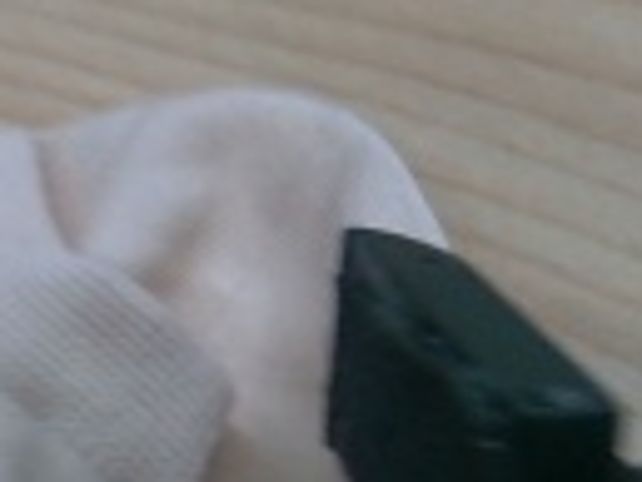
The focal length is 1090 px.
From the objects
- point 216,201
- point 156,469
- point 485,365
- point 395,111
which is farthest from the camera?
point 395,111

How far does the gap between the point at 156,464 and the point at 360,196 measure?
43 millimetres

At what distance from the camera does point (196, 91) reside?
0.163 meters

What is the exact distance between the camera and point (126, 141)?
0.148m

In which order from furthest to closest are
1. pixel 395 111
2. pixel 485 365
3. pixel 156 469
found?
pixel 395 111 → pixel 156 469 → pixel 485 365

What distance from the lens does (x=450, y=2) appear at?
0.558 feet

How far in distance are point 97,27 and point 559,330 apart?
3.29 inches

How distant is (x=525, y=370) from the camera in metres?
0.078

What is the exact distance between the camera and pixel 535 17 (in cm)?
16.8

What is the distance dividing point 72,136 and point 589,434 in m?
0.099

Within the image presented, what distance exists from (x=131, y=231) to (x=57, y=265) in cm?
1.6

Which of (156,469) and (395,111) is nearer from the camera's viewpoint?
(156,469)

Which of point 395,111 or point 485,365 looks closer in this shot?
point 485,365

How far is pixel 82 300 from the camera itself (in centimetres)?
11.3

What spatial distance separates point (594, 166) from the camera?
0.154 metres

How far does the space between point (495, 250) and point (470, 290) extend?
5.6 centimetres

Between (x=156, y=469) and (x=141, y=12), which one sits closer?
(x=156, y=469)

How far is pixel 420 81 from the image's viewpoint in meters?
0.162

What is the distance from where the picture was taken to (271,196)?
0.138 meters

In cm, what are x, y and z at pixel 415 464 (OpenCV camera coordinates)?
(0.7, 1.7, 8.5)

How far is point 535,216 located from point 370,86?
0.100ft

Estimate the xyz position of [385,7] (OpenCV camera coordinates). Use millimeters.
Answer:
(9, -35, 170)

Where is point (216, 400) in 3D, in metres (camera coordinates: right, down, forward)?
(-0.011, 0.016, 0.108)
